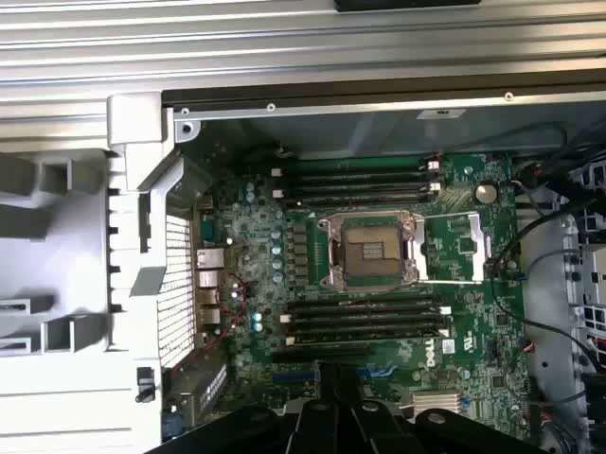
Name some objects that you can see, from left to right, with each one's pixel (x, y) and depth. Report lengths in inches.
- black plastic part: [145, 380]; 8.2 in
- black RAM slot: [289, 203]; 14.3 in
- black RAM slot: [294, 355]; 13.9 in
- black RAM slot: [294, 326]; 13.6 in
- black RAM slot: [319, 191]; 14.3 in
- black RAM slot: [335, 193]; 14.3 in
- black RAM slot: [338, 300]; 14.0 in
- black RAM slot: [342, 179]; 14.3 in
- black RAM slot: [353, 170]; 14.3 in
- black RAM slot: [360, 327]; 13.8 in
- green computer motherboard: [366, 263]; 14.2 in
- black RAM slot: [371, 308]; 13.9 in
- black RAM slot: [417, 332]; 13.7 in
- black cable: [559, 127]; 11.2 in

